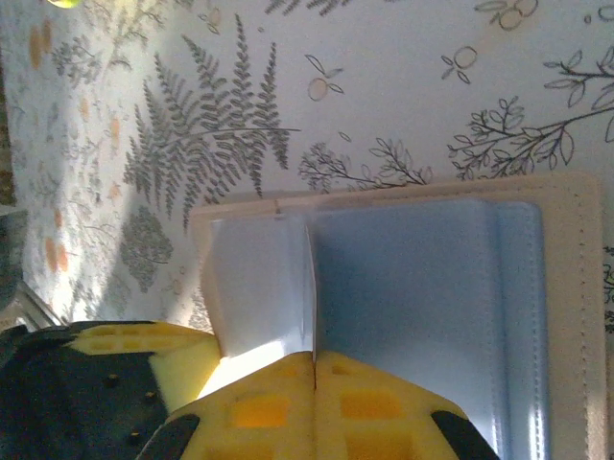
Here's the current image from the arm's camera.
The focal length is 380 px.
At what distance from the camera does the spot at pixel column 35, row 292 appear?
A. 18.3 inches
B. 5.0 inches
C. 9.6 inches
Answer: A.
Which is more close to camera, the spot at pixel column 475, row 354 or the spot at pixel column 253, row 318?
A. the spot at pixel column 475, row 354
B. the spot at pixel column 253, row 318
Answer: A.
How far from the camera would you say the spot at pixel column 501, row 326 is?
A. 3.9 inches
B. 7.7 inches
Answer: A.
